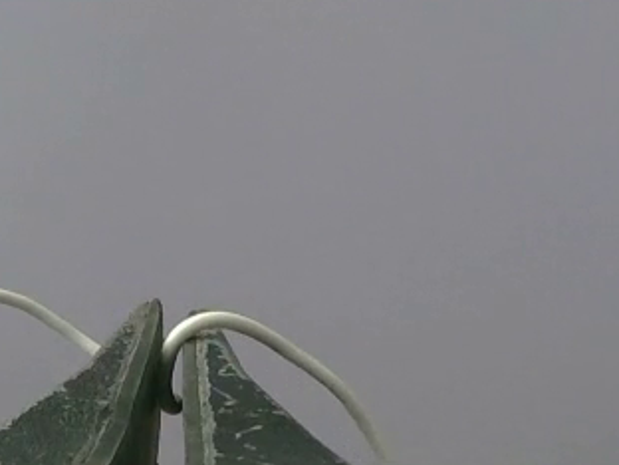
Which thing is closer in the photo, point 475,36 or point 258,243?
point 258,243

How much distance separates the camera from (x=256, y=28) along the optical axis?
0.701 metres

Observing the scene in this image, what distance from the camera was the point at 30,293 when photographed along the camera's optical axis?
65.8 centimetres

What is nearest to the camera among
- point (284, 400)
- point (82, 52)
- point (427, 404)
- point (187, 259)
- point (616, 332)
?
point (82, 52)

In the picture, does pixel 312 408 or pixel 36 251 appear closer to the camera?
pixel 36 251

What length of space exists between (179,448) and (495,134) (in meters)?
0.757

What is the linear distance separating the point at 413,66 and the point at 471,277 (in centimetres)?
21.7

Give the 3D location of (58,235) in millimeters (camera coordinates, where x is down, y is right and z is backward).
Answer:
(3, -220, -660)

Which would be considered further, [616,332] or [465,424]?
[616,332]

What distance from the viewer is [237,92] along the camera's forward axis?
70.0 cm

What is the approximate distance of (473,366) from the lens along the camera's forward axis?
2.683ft

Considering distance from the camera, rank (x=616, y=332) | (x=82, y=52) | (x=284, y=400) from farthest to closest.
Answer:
(x=616, y=332) > (x=284, y=400) > (x=82, y=52)

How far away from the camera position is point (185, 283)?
27.71 inches

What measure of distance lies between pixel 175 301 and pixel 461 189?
304 mm

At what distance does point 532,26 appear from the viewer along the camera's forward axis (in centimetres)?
80.5

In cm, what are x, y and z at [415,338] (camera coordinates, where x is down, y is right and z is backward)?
(10.5, 10.3, -79.3)

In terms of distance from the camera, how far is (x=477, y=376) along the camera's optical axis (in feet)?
2.692

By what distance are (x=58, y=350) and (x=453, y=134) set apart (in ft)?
1.409

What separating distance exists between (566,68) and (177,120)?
40.6 centimetres

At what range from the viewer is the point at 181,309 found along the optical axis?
2.314 ft

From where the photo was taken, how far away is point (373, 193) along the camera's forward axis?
76.0cm

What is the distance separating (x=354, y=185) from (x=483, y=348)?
0.725 feet

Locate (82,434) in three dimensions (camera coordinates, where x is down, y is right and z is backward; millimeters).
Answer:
(22, -25, -82)
